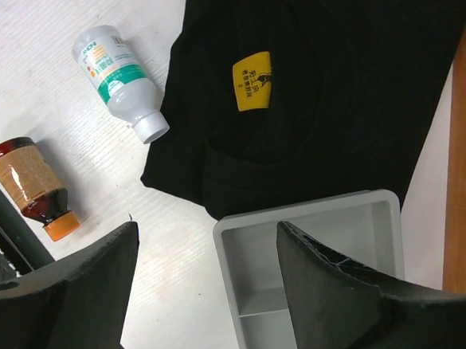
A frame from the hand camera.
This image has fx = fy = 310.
Looking at this frame, how far are the fingertips from the grey tray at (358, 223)? (Unit: cm) No need to be exact.
Answer: 18 cm
Tell me whether the black cloth at (360, 67) sits left of the fingers. Return a boolean.
Answer: false
Check whether the bottle at (102, 53) sits less than 12 cm away from the jaw tips. Return a boolean.
Answer: false
Give the horizontal offset in the image from the fingertips to the yellow tag. (Unit: cm) No need to be exact.
Answer: 4 cm to the right
What forward advance puts the fingertips level with the black cloth at (360, 67)? (Unit: cm) No need to be exact.
Answer: 16 cm
